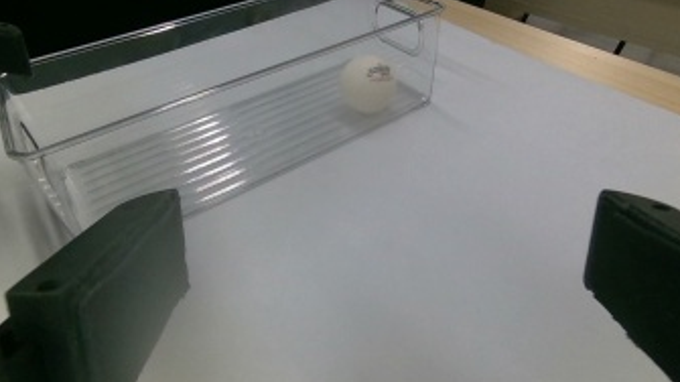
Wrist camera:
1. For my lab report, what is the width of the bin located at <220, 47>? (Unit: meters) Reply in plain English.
The width across the bin located at <220, 47> works out to 0.121 meters.
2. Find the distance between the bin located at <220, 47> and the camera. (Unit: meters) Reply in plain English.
From where the picture was taken, the bin located at <220, 47> is about 0.310 meters away.
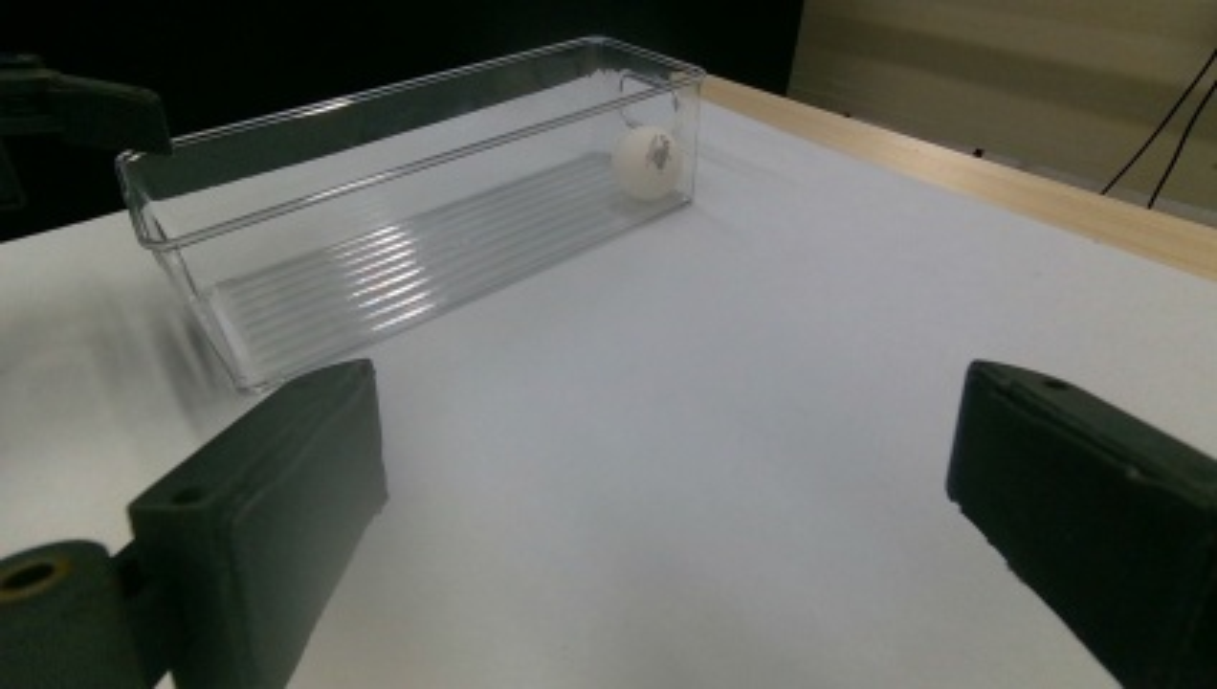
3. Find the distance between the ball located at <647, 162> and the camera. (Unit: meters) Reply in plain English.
From where the picture was taken, the ball located at <647, 162> is about 0.320 meters away.
